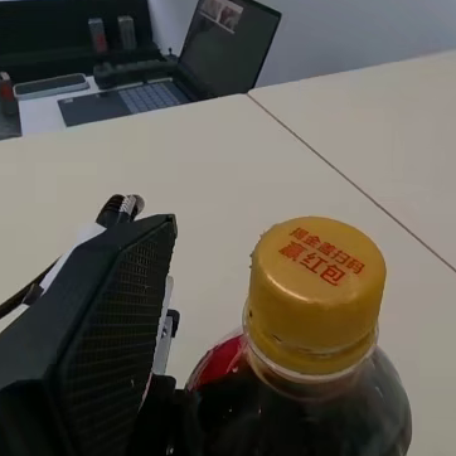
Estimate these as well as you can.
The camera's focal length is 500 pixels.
the open laptop seen at (226, 37) compared to the yellow-orange cap seen at (314, 277), nearer: The yellow-orange cap
depth of the drink seen at (311, 423): 10 cm
